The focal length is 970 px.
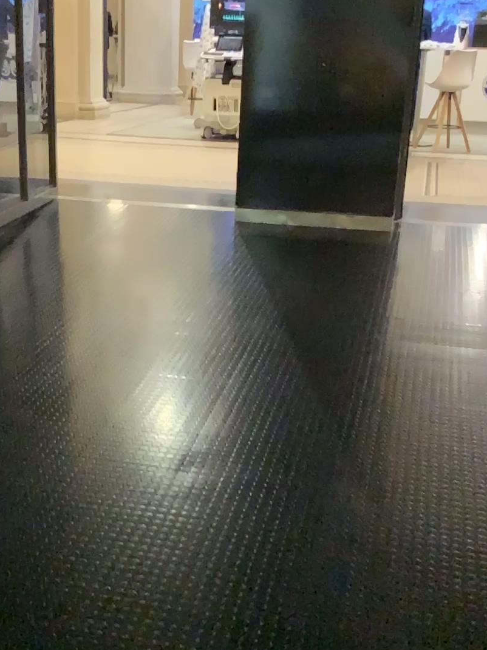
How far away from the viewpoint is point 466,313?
15.0 ft

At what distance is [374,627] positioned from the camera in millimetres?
2373

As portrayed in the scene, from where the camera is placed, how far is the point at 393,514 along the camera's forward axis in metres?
2.88

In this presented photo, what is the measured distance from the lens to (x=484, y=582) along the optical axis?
2.58m

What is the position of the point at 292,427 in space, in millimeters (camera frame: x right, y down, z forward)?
(173, 360, 3399)

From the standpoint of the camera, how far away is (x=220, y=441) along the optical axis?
10.8 ft

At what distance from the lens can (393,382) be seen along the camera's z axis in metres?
3.79

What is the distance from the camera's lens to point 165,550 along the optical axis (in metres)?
2.66

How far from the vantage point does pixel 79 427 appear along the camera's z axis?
334 centimetres

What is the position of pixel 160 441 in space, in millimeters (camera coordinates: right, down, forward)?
(-279, 394, 3268)

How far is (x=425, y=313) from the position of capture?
4.56 m
